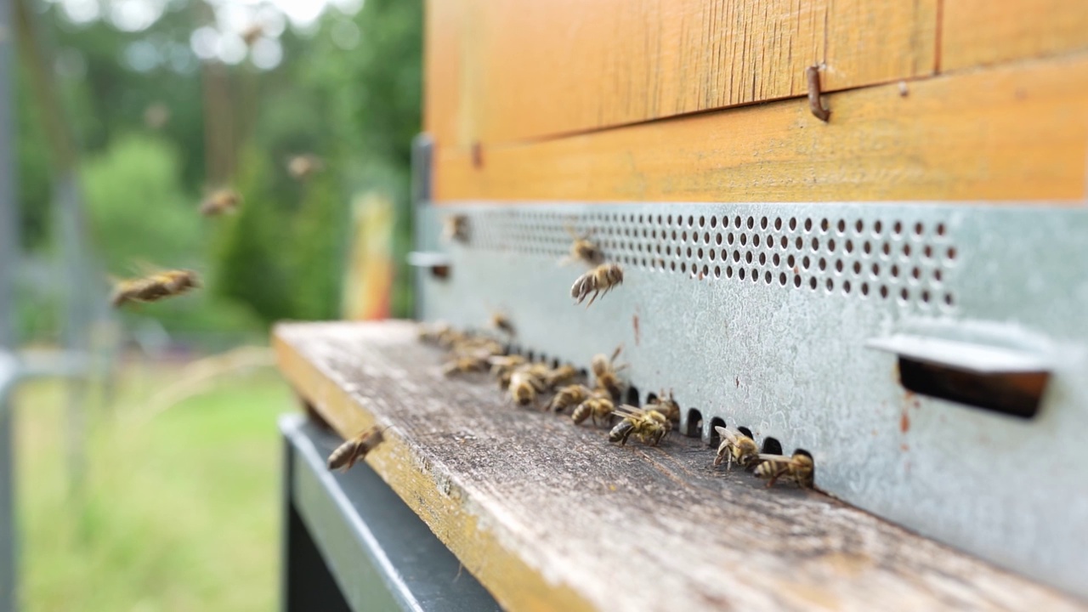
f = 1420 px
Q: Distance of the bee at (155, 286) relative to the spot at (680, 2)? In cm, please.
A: 10.8
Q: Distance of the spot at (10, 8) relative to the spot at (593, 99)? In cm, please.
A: 17.1
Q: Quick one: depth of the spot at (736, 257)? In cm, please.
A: 14.9
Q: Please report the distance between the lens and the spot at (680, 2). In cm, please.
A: 15.9
